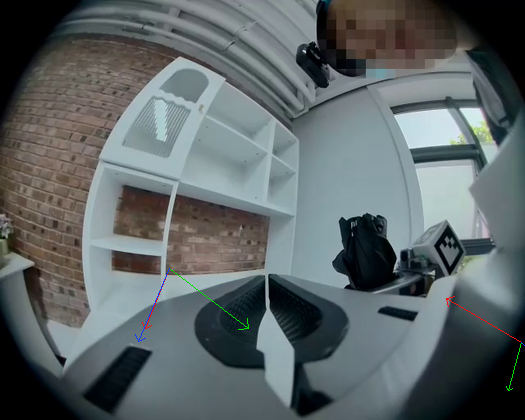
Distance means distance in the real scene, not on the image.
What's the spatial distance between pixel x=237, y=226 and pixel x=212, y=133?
~608 mm
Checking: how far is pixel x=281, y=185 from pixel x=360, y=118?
~1018 mm
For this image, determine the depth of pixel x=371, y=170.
~732 mm
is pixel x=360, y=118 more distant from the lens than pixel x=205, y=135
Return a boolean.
True
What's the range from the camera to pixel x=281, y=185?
~945 mm
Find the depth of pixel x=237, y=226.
~871 mm
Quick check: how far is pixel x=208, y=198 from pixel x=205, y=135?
~329 mm
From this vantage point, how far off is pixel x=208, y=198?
~571 mm
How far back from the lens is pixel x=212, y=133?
~530 mm
